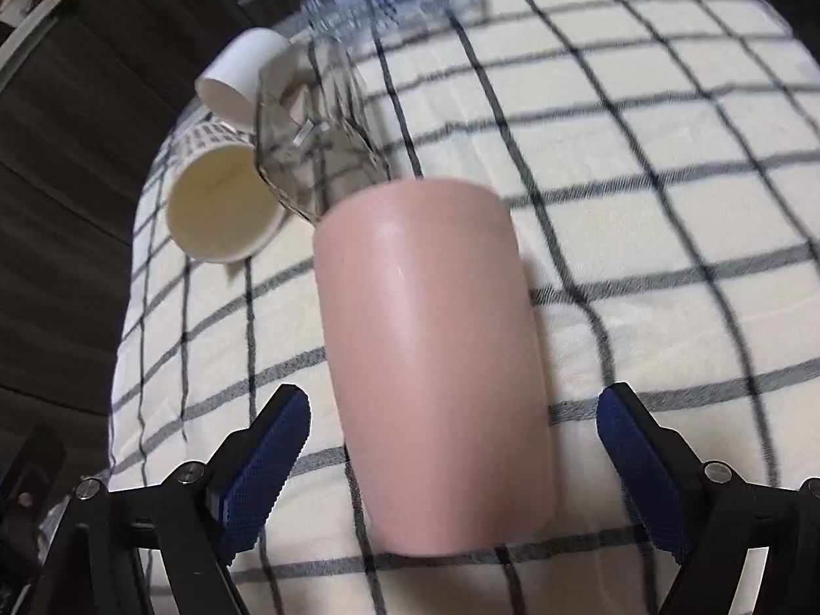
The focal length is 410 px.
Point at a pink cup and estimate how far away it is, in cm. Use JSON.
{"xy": [434, 359], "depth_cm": 10.9}
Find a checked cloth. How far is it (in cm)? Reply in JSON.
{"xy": [730, 246], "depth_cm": 15.0}
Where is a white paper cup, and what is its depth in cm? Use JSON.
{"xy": [222, 214], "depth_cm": 20.2}
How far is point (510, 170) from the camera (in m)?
0.20
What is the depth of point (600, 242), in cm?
17.0
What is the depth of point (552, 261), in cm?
17.4
